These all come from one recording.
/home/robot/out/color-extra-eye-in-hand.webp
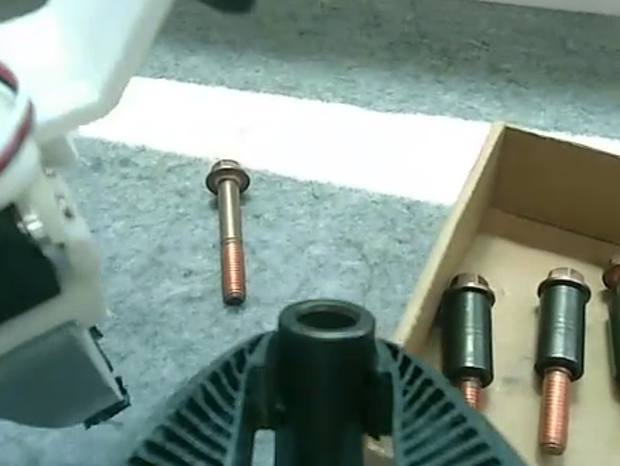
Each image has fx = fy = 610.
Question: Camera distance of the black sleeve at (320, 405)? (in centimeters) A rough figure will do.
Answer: About 11 cm.

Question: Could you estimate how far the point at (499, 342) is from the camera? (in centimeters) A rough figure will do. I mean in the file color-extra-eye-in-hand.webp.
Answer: About 24 cm.

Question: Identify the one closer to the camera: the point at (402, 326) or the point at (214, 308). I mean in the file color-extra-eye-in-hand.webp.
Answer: The point at (402, 326).

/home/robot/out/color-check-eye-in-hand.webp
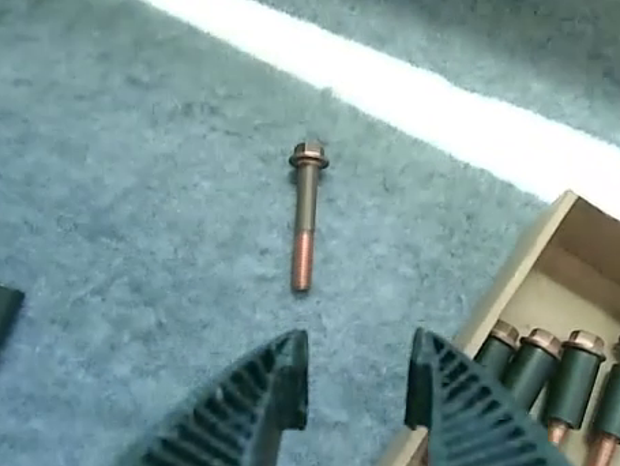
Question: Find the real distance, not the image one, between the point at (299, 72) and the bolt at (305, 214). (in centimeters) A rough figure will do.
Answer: About 9 cm.

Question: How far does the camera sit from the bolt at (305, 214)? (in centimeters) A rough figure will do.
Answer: About 30 cm.

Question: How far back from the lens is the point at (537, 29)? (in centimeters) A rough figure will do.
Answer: About 35 cm.

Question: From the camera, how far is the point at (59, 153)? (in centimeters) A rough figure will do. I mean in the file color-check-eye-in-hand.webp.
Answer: About 32 cm.

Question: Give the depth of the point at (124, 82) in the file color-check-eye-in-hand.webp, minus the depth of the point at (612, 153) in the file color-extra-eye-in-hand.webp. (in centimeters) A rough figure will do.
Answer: 9 cm.

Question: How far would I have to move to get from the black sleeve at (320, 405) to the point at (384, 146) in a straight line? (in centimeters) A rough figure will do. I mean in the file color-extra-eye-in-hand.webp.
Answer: About 23 cm.

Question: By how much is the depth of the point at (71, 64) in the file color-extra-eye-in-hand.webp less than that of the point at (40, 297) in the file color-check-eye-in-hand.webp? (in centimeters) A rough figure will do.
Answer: 18 cm.

